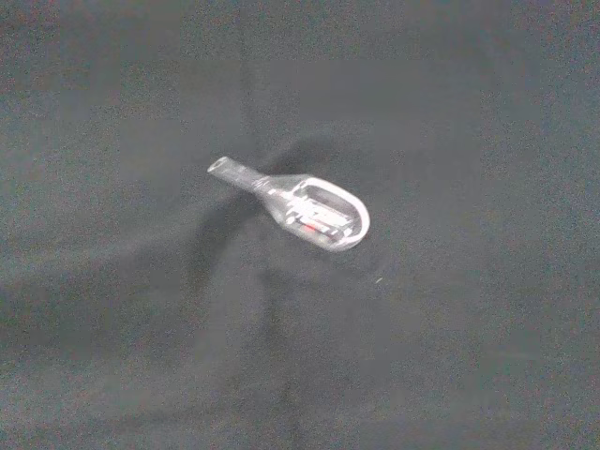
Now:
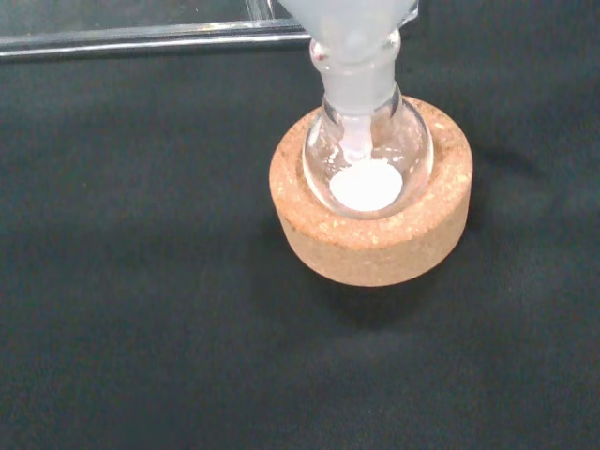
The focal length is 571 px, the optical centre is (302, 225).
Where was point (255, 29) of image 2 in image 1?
out of view
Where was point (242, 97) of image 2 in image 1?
out of view
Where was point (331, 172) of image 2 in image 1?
out of view
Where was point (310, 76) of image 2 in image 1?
out of view
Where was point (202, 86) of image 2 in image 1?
out of view
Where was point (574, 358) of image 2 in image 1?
out of view
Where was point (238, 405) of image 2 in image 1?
out of view
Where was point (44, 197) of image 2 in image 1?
out of view
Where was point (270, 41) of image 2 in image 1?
out of view
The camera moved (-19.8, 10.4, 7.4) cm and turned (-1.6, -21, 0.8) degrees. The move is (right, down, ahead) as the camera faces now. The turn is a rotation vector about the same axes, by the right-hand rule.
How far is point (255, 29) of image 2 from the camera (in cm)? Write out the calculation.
Same point in image 1: out of view, so can't triangulate
Estimated depth ≈ 32.2 cm
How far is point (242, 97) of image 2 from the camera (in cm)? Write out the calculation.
Same point in image 1: out of view, so can't triangulate
Estimated depth ≈ 29.3 cm
